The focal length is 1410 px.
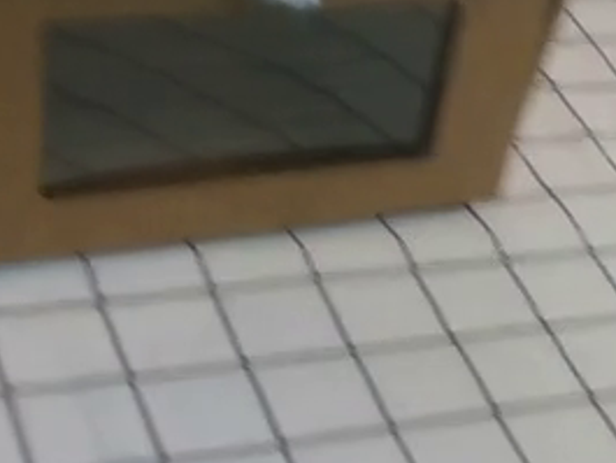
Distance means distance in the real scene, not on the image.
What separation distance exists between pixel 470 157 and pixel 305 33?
0.113m

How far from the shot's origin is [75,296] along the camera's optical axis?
0.531 metres

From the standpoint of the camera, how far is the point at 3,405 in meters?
0.488

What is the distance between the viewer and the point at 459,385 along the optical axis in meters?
0.546

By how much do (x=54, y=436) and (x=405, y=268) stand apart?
0.172m

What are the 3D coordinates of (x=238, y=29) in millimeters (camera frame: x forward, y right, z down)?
(511, -25, -73)

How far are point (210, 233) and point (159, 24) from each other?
0.105m

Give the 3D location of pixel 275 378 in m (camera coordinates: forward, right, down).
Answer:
(0.526, -0.012, 0.055)

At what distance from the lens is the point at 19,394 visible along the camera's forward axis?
49.3 centimetres

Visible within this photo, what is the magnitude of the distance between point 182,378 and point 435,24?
0.550 ft

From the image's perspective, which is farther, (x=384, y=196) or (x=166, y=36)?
(x=384, y=196)

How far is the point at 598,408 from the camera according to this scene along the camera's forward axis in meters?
0.555

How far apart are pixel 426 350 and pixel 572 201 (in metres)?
0.132

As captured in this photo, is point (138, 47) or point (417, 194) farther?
point (417, 194)

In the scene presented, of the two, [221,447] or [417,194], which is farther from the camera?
[417,194]

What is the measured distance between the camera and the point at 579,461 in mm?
532

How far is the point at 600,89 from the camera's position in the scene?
0.717m

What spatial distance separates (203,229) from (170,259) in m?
0.018

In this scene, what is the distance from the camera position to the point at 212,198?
55.3cm

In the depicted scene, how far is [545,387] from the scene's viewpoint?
557mm

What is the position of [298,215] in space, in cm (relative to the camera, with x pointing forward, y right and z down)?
(58.2, -0.4, -0.7)
